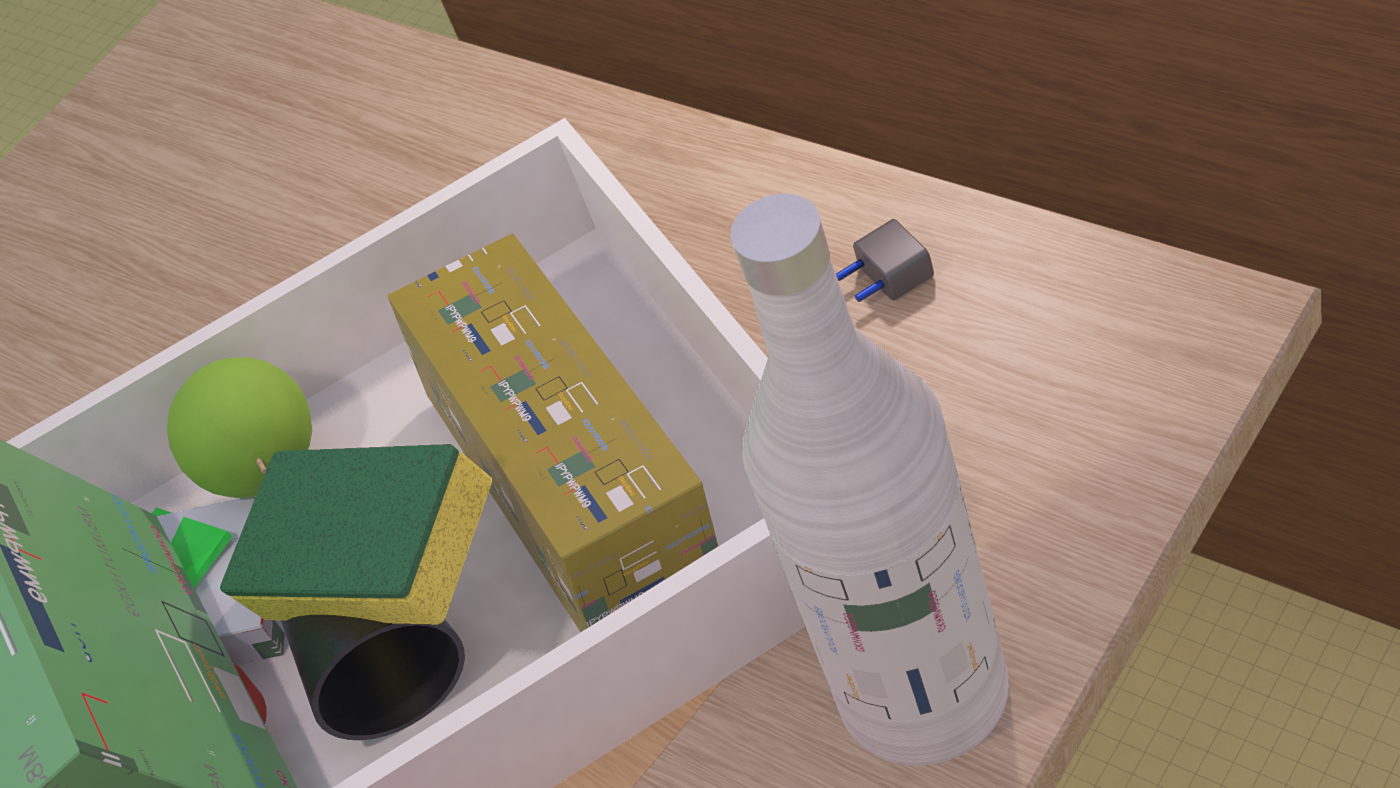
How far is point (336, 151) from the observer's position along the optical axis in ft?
3.988

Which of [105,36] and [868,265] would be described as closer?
[868,265]

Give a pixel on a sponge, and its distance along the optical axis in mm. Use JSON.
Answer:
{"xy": [358, 533], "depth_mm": 886}

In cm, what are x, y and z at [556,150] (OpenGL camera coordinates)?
(-7.6, 12.8, -106.7)

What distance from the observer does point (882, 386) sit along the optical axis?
2.346 ft

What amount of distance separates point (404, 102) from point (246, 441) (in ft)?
1.043

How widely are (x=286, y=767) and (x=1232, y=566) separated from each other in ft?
2.969

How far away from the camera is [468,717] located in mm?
849

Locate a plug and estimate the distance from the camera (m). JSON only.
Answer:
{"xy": [890, 261], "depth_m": 1.023}

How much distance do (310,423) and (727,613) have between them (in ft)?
0.841

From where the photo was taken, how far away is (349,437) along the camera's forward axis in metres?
1.064

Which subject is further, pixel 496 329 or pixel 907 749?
pixel 496 329

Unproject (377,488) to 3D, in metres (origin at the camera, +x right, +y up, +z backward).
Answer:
(-0.142, -0.042, -0.895)

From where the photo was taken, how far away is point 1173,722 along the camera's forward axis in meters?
1.515

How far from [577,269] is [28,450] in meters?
0.299

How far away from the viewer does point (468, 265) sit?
39.68 inches

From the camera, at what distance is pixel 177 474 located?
1077 mm

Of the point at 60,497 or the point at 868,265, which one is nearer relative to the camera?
the point at 60,497

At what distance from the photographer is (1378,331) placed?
49.89 inches
